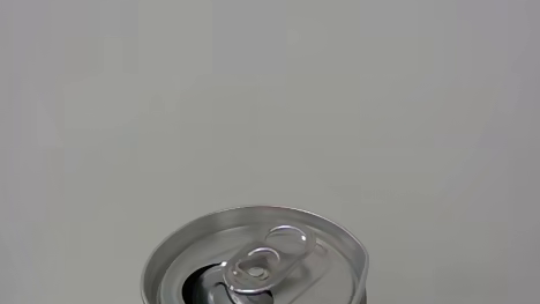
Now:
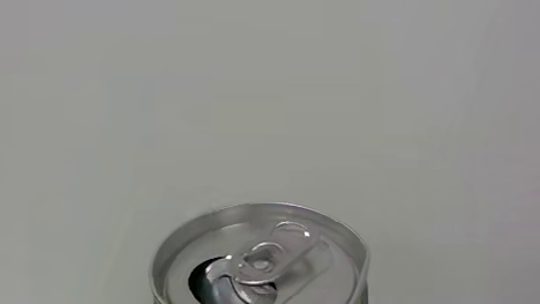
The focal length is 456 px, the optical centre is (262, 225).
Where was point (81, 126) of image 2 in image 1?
[164, 169]
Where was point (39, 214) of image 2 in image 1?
[131, 242]
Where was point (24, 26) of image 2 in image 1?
[120, 94]
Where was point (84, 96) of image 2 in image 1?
[166, 146]
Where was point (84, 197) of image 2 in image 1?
[167, 226]
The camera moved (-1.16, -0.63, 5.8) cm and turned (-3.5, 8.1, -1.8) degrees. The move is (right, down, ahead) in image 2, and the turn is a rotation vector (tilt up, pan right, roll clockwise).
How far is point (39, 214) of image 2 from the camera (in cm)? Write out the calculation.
Match in image 1: (131, 242)
Lens distortion: small
With the camera's turn undone = (131, 242) rotated by (3.5, -8.1, 1.8) degrees = (58, 209)
Parallax in x = 58 - 39 = 19 px
Pixels from centre = 58 - 262 = -204 px
Depth = (focal length · move right - pixels from centre · move ahead) / parallax = (456 · (-1.16) - (-204) · 5.8) / 19 = (-528.96 - (-1183.2)) / 19 = 654.24 / 19 = 34.4 cm
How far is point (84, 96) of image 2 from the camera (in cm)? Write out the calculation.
Match in image 1: (166, 146)
Lens distortion: small
With the camera's turn undone = (166, 146) rotated by (3.5, -8.1, 1.8) degrees = (98, 109)
Parallax in x = 98 - 84 = 14 px
Pixels from centre = 98 - 262 = -164 px
Depth = (focal length · move right - pixels from centre · move ahead) / parallax = (456 · (-1.16) - (-164) · 5.8) / 14 = (-528.96 - (-951.2)) / 14 = 422.24 / 14 = 30.2 cm
